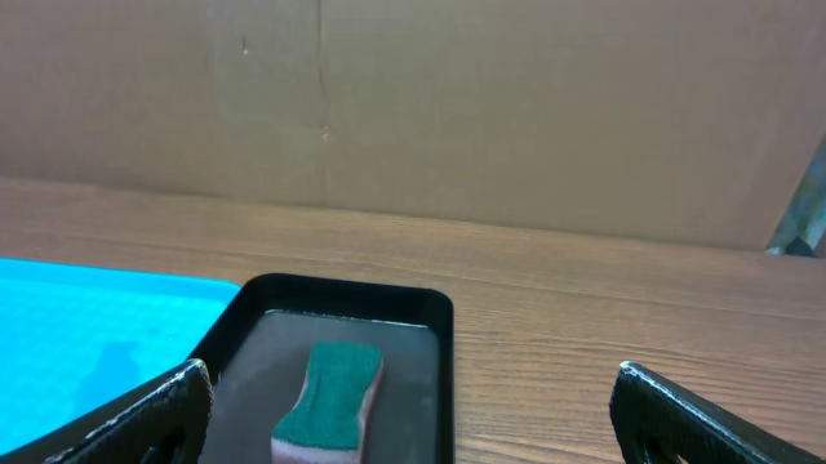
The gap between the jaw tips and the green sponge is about 20 centimetres.
